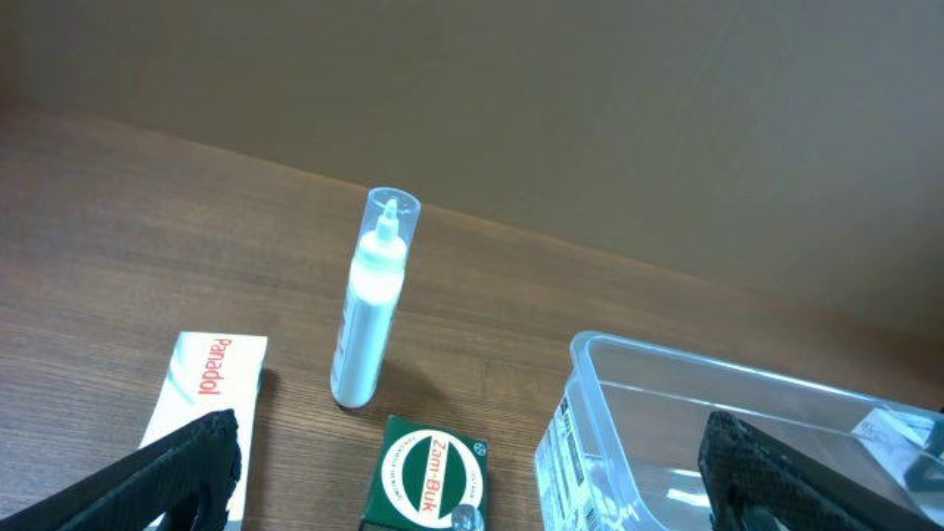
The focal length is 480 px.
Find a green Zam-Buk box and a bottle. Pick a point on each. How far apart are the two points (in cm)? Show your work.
Green Zam-Buk box: at (431, 472), depth ≈ 25.4 cm
Bottle: at (391, 213), depth ≈ 25.6 cm
Offset in the image plane ≈ 14.0 cm
Depth offset = 25.6 - 25.4 = 0.2 cm
Total distance = √(offset in the image plane² + depth offset²) = √(14.0² + 0.2²) = 14.0 cm
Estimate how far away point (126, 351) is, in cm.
29.1
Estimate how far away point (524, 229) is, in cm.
64.4
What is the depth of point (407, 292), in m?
0.44
